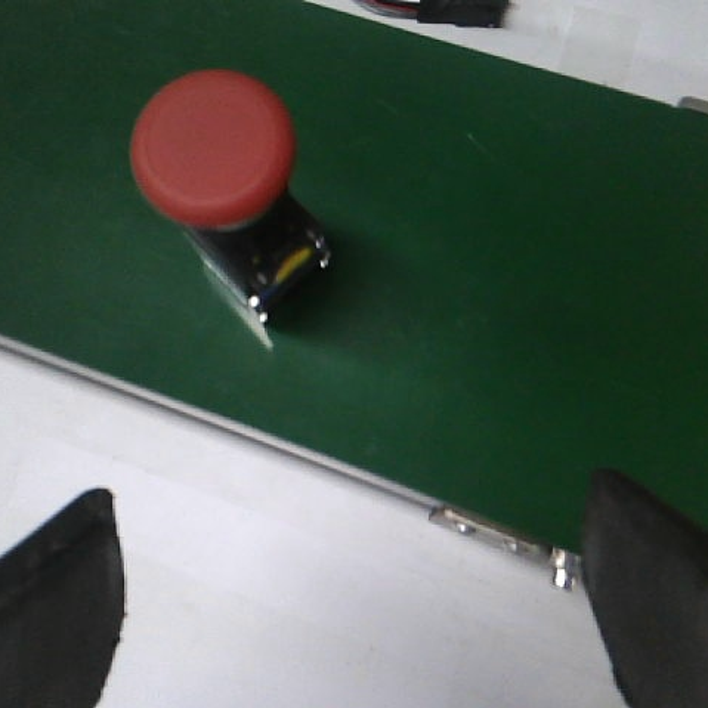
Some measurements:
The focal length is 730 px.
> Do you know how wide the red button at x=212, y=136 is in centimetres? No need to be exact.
~4 cm
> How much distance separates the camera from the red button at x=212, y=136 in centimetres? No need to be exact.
~16 cm
